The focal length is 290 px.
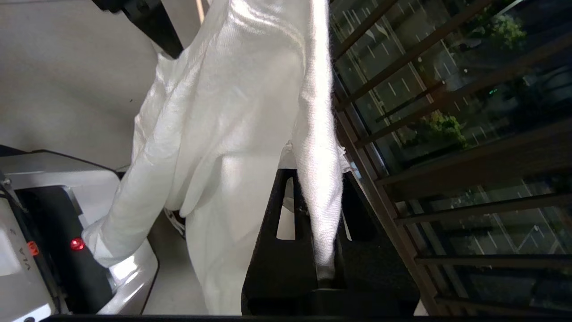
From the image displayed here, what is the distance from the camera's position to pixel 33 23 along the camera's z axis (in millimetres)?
797

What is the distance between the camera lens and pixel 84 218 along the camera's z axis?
0.553 m

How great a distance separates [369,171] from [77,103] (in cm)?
86.5

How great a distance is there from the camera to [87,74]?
0.855 m

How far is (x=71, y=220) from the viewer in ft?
1.767

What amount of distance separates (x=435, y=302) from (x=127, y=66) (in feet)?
4.007

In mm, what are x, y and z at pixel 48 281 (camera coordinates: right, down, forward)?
(-368, 184, 440)

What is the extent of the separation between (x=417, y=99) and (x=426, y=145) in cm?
12.1

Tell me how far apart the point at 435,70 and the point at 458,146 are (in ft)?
0.610

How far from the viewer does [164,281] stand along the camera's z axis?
753mm

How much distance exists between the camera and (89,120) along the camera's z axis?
0.826 meters

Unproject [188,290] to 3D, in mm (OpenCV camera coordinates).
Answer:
(-278, 364, 808)

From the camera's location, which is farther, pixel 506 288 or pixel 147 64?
pixel 147 64

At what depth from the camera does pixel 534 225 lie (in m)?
0.606

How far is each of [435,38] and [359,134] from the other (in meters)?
0.316

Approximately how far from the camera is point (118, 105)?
35.46 inches

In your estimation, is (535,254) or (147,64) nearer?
(535,254)

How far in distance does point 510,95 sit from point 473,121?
85 millimetres

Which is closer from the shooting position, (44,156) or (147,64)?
(44,156)

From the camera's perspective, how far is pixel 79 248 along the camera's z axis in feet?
1.738

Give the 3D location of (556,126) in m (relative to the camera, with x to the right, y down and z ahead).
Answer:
(0.502, -0.064, 0.535)
